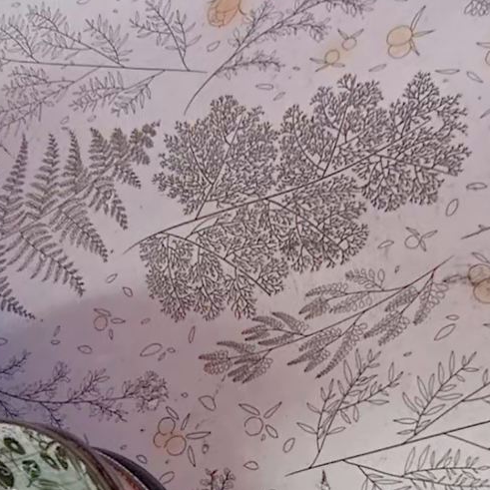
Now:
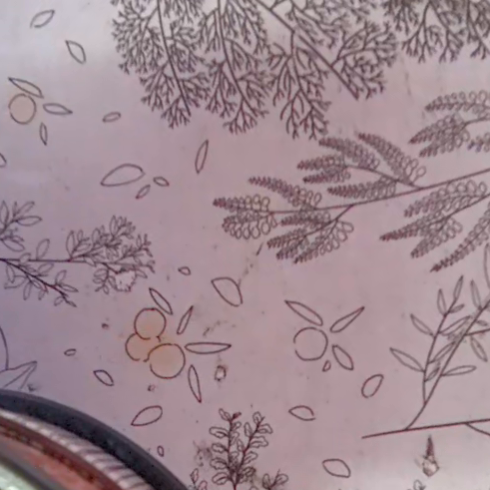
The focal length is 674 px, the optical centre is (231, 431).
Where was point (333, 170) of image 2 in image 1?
[260, 332]
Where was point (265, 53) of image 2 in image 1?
[222, 279]
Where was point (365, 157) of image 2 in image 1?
[276, 323]
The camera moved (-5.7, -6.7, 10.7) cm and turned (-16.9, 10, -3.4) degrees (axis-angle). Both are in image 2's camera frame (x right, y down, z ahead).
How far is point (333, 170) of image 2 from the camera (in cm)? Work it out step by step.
Same point in image 1: (260, 332)
Lens distortion: small, but non-square pixels can throw off triangulation
Depth by eye ≈ 16.4 cm
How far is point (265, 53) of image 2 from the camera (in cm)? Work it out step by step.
Same point in image 1: (222, 279)
Lens distortion: small, but non-square pixels can throw off triangulation
Depth by eye ≈ 16.5 cm
